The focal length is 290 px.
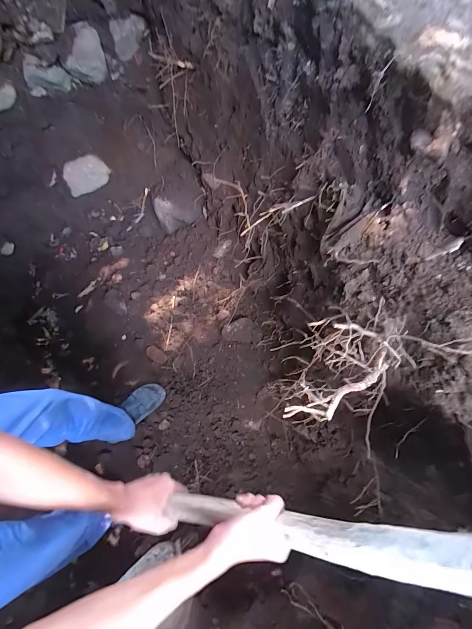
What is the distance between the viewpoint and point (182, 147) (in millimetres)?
1155

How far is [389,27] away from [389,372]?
0.685 meters

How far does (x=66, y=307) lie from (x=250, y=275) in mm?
840

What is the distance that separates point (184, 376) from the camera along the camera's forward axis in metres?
1.128

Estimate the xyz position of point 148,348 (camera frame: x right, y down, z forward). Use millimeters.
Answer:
(-351, 139, 1176)

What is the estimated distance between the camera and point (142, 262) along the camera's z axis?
1299 millimetres

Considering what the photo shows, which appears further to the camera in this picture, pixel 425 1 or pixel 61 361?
pixel 61 361

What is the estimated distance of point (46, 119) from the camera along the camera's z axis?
3.582 ft

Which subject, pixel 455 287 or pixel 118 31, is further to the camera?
pixel 118 31

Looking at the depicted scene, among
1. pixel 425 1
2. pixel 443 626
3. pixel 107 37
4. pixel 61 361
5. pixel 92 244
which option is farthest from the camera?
pixel 92 244

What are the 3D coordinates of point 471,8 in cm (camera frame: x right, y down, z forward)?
(47.8, -62.3, 59.4)

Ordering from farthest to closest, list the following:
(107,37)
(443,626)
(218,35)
1. (107,37)
2. (218,35)
3. (443,626)

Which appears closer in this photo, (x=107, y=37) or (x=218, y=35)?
(x=218, y=35)

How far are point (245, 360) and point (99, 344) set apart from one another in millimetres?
627

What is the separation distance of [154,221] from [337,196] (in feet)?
2.955

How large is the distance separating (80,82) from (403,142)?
43.23 inches

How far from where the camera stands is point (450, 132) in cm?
52.5

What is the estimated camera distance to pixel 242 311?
1060 mm

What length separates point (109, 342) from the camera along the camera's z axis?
1.201 m

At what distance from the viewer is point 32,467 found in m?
0.392

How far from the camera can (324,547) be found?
0.357 metres

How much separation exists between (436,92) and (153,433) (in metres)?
1.196

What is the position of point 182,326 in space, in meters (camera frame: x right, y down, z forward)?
(-0.216, 0.050, 1.172)
